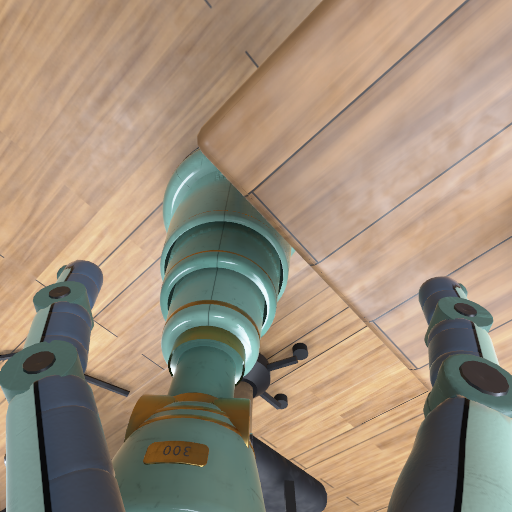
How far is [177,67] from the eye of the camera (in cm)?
98.5

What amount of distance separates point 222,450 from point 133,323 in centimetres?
124.6

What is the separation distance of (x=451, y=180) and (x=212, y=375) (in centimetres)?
38.6

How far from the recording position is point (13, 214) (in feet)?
3.999

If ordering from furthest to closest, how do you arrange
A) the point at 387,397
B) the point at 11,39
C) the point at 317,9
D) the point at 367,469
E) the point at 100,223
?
the point at 367,469 > the point at 387,397 > the point at 100,223 > the point at 11,39 > the point at 317,9

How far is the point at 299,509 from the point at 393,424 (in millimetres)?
953

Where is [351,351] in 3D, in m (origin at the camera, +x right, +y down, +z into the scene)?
(0.446, 0.446, 1.518)

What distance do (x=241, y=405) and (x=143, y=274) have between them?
3.416 feet

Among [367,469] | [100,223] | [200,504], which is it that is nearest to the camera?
[200,504]

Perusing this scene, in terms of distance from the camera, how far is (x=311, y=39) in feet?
1.027

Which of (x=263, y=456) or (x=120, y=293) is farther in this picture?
(x=120, y=293)

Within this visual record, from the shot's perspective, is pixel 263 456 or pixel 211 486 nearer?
pixel 211 486

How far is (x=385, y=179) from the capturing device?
37.5 centimetres

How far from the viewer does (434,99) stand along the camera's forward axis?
1.101ft

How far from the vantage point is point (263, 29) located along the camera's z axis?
3.075 feet

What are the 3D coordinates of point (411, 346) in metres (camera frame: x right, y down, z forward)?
(0.237, 0.138, 0.495)

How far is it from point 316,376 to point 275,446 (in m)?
0.603

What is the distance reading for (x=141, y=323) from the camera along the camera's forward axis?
1.457 metres

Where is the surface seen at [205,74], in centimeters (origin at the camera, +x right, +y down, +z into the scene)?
(-15.4, -55.4, 99.3)

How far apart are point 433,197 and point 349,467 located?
2.101 m

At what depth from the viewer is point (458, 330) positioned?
6.8cm

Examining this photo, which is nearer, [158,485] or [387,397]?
[158,485]

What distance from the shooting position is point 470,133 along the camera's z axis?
13.80 inches
